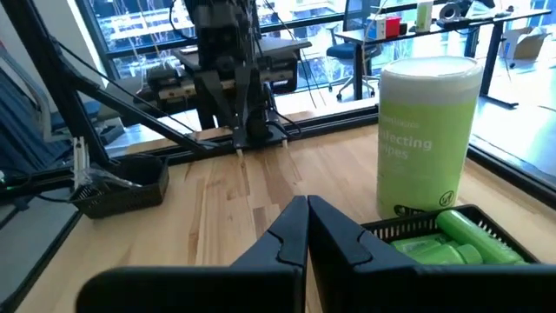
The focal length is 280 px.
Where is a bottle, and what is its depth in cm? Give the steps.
Position in the image: (443, 256)
Edge pixels: (418, 254), (479, 254)
Size in pixels = 479 − 418 = 61 px
True size ≈ 5.5 cm
Distance from the camera = focal length × true size ÷ size in pixels = 280 × 5.5 ÷ 61 = 25.2 cm
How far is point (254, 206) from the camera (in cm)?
48.0
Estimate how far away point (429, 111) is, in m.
0.295
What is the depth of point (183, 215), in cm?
48.3
